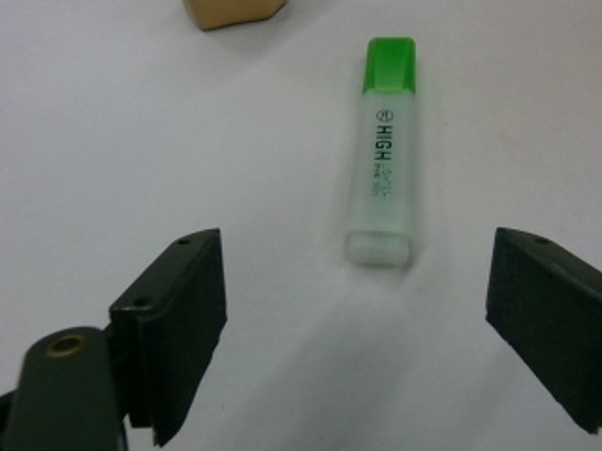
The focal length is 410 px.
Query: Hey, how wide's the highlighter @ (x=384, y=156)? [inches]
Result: About 1.0 in
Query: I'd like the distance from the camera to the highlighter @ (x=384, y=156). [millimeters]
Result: About 169 mm
